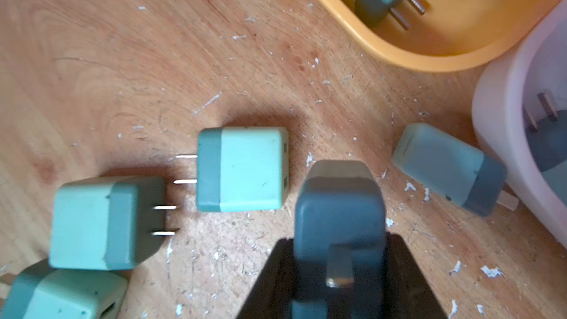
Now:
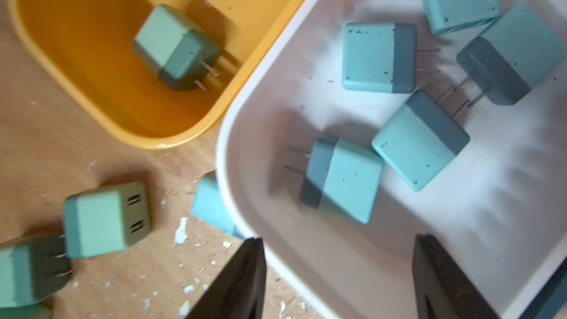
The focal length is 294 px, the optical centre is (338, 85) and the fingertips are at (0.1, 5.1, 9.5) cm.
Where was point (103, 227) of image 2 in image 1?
[253, 175]
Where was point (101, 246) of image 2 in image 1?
[247, 200]
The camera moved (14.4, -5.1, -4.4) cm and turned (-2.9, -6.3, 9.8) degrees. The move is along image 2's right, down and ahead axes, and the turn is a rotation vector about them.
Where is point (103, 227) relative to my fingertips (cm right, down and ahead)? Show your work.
Match in image 1: (253, 175)
Lens distortion: small
With the camera's turn undone = (253, 175) rotated by (2.9, 6.3, -9.8) degrees = (302, 167)
Parallax in x = 302 − 103 = 199 px
Pixels from centre = 302 − 338 = -36 px
Depth = (focal length × move right − pixels from centre × move ahead) / parallax = (294 × 14.4 − (-36) × (-4.4)) / 199 = (4233.6 − 158.4) / 199 = 4075.2 / 199 = 20.5 cm
Right of the camera ≈ -16.5 cm
Down from the camera ≈ 9.3 cm
From the fingertips = (right, down, depth) − fingertips = (-16.5, 9.3, 20.5) − (0.1, 5.1, 9.5) = (-16.6, 4.2, 11.0) cm
Would the fingertips close on that exact spot? no
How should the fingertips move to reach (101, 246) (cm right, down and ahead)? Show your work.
Match in image 1: (247, 200)
Lens distortion: small
With the camera's turn undone = (247, 200) rotated by (2.9, 6.3, -9.8) degrees = (301, 191)
Parallax in x = 301 − 101 = 200 px
Pixels from centre = 301 − 338 = -37 px
Depth = (focal length × move right − pixels from centre × move ahead) / parallax = (294 × 14.4 − (-37) × (-4.4)) / 200 = (4233.6 − 162.8) / 200 = 4070.8 / 200 = 20.4 cm
Right of the camera ≈ -16.5 cm
Down from the camera ≈ 10.5 cm
From the fingertips = (right, down, depth) − fingertips = (-16.5, 10.5, 20.4) − (0.1, 5.1, 9.5) = (-16.6, 5.4, 10.9) cm
Would the fingertips close on that exact spot? no
